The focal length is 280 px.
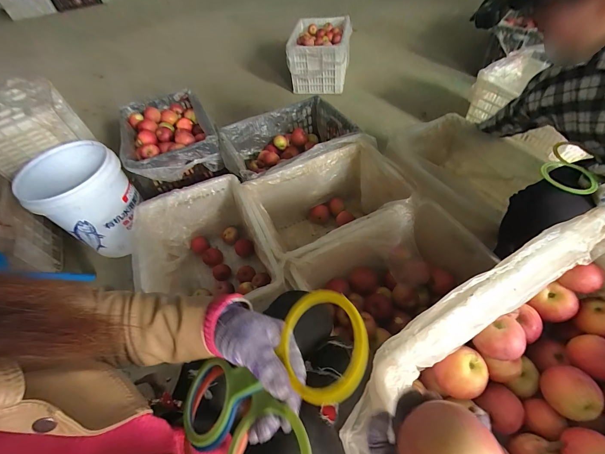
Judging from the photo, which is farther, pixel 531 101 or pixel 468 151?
pixel 468 151

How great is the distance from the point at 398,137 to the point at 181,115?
3.155 feet

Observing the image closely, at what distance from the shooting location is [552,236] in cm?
39.8

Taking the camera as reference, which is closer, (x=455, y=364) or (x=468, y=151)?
(x=455, y=364)

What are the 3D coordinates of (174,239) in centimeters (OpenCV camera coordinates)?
(-45.4, 4.3, 100.9)

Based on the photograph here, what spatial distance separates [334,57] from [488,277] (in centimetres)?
138.0

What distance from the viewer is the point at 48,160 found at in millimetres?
1017

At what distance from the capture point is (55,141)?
1061mm

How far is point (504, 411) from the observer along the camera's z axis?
456 mm

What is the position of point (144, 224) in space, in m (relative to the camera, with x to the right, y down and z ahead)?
(-0.510, -0.008, 0.919)

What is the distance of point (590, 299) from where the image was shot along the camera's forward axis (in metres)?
0.484

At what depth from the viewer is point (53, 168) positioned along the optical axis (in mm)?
997

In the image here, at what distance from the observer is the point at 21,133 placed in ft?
3.308

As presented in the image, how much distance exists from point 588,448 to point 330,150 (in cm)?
88.6

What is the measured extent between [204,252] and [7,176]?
2.492 ft

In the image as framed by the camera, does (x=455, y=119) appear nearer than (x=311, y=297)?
No

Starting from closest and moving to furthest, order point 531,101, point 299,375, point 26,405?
1. point 26,405
2. point 299,375
3. point 531,101

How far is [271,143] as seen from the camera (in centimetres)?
119.8

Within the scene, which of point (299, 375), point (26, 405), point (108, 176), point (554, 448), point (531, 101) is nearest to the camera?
point (26, 405)

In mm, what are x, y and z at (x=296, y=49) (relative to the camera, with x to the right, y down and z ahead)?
(-30, -886, 1407)

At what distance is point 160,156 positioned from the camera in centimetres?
106.1

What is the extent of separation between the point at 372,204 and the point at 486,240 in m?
0.345

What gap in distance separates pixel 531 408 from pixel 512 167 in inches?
31.14
